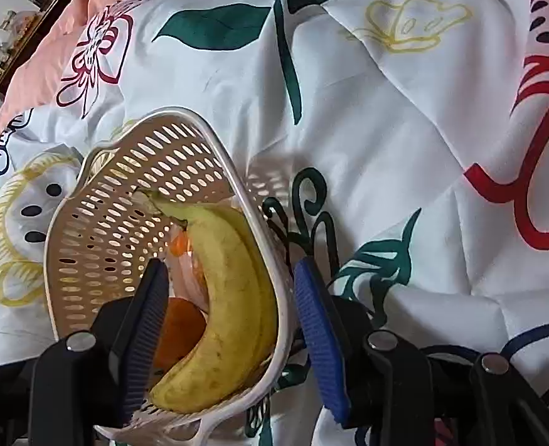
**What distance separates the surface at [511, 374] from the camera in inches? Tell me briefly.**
Around 2.8 inches.

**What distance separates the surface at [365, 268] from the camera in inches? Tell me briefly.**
Around 5.7 inches.

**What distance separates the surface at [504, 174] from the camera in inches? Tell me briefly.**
Around 4.6 inches.

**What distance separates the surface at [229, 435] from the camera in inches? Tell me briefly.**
Around 7.0 inches.

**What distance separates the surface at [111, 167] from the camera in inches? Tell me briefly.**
Around 9.0 inches.

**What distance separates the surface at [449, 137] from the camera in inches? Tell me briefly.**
Around 6.3 inches.

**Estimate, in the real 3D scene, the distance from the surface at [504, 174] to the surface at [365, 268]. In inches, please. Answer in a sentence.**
I'd say 2.5 inches.

